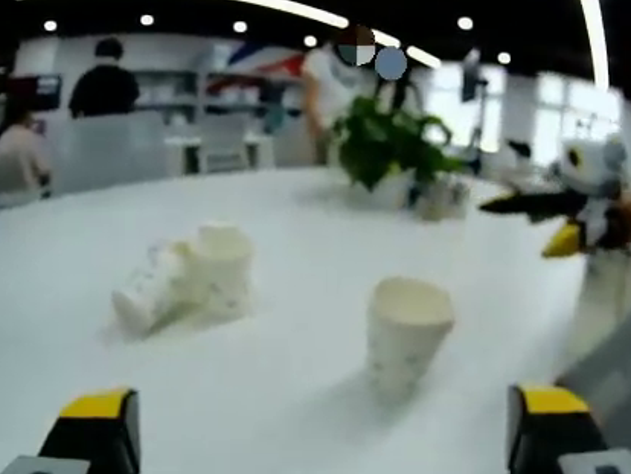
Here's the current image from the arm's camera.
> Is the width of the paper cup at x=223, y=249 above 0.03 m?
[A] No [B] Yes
B
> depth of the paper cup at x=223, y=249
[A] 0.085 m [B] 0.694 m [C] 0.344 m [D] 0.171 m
C
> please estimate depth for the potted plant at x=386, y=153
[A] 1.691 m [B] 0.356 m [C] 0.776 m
C
